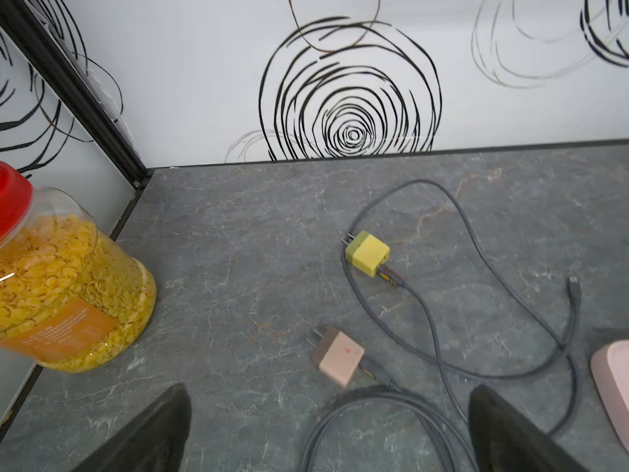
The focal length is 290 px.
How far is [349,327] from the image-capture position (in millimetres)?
339

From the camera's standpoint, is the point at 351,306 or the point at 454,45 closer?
the point at 351,306

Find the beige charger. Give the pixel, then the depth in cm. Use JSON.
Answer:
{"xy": [338, 361], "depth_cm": 29.4}

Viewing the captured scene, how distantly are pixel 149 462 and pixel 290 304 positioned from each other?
29.1cm

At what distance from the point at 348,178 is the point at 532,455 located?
0.440 meters

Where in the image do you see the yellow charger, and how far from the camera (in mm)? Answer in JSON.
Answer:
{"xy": [366, 254], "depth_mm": 362}

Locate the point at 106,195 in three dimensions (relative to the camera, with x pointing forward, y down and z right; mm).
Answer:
(535, -69, -370)

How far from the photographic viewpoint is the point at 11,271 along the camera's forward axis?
0.855 feet

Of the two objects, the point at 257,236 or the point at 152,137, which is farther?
the point at 152,137

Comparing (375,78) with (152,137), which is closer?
(375,78)

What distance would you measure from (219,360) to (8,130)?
0.405 m

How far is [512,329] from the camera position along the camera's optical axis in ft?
1.019

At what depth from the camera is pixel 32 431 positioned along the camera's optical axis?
32.8 centimetres

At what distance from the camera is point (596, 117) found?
0.452 m

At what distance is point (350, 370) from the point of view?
0.290 metres

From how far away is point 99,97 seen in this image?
51.7cm

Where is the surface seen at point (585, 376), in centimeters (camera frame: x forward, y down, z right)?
(27.6, 13.2, 27.4)

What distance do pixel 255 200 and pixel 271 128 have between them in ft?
0.454

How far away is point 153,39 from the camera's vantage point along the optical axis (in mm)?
442
